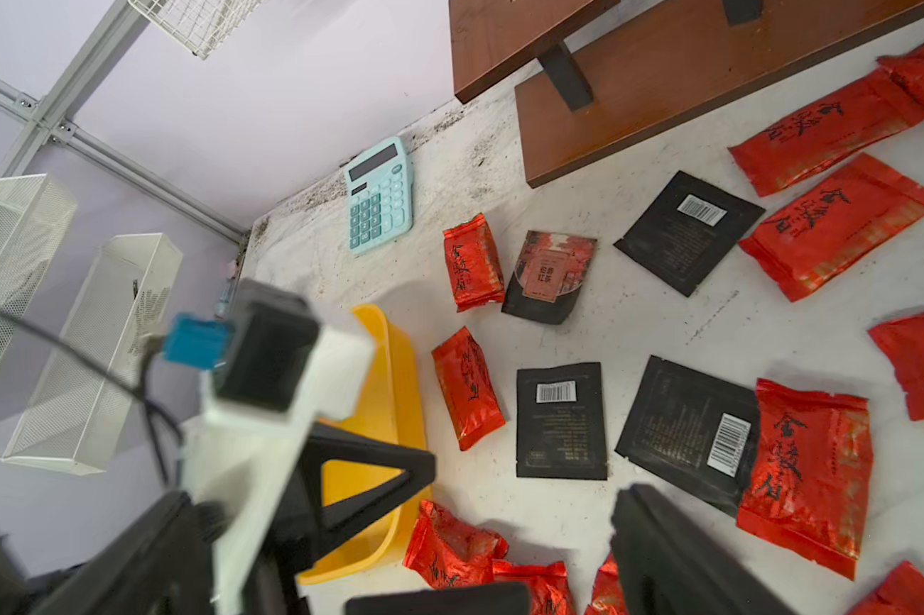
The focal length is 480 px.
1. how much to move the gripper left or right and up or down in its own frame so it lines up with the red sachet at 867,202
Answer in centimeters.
right: 31.9 cm; down: 3.7 cm
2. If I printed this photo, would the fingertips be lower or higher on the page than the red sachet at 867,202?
lower
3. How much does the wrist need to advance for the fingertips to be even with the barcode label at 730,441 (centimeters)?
around 17.5 cm
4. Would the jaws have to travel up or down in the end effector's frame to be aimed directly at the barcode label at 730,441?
down
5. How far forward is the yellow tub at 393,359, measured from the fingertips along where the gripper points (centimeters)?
around 32.9 cm
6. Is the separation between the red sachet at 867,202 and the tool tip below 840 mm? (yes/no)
yes
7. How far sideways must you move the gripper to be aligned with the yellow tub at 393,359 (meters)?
left: 0.012 m
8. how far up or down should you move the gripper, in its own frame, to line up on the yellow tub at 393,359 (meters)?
down: 0.235 m
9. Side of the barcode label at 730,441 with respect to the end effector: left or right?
right
